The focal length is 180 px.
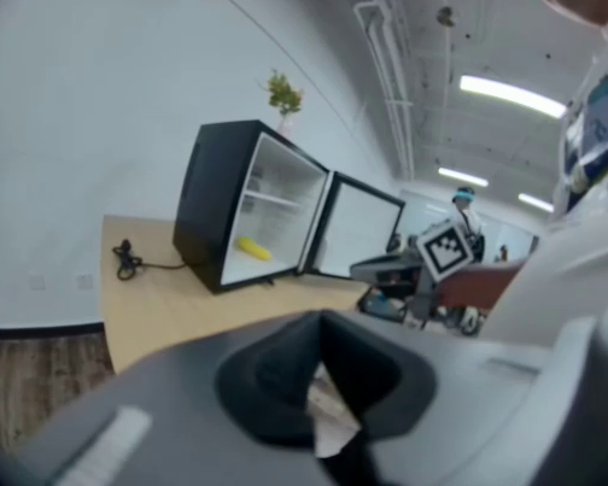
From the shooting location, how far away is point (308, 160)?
1.868ft

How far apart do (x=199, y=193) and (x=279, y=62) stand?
1239 millimetres

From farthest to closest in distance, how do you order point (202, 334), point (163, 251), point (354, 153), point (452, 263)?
point (354, 153) → point (163, 251) → point (202, 334) → point (452, 263)

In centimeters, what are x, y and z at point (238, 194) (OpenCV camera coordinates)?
(-15.9, -11.3, 41.5)

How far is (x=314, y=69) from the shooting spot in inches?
47.04

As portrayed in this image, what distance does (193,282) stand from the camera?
1.678 feet

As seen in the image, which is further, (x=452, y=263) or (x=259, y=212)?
(x=259, y=212)

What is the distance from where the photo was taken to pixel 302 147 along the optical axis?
150.6cm

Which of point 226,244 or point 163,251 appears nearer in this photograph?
point 226,244

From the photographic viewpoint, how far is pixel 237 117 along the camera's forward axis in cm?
94.7

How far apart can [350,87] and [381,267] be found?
2420 millimetres

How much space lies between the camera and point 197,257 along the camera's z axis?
514 millimetres

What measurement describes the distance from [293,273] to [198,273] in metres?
0.399

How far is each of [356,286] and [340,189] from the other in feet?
1.598

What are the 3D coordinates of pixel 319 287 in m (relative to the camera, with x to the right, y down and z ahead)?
(0.062, 0.190, 0.764)

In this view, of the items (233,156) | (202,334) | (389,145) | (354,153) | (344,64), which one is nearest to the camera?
(202,334)

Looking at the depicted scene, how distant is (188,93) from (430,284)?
4.024 ft

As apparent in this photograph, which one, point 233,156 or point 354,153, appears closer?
point 233,156

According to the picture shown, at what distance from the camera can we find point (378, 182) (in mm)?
3590

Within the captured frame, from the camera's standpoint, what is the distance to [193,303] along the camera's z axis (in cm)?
43.6

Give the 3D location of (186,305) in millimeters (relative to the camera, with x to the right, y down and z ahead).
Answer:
(-297, 163, 416)

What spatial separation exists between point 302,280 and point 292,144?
54.0cm

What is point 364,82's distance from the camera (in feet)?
6.190
